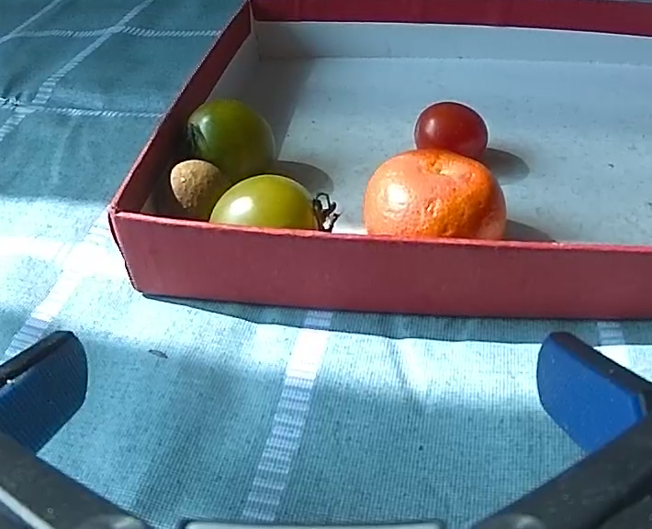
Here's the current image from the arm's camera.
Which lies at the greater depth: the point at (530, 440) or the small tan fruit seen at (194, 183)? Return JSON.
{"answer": "small tan fruit seen at (194, 183)"}
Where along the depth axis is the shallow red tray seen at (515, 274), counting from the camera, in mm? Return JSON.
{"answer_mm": 185}
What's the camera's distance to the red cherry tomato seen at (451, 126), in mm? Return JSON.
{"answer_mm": 245}
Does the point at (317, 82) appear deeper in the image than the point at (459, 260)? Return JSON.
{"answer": true}
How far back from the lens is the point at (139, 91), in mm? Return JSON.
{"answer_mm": 329}
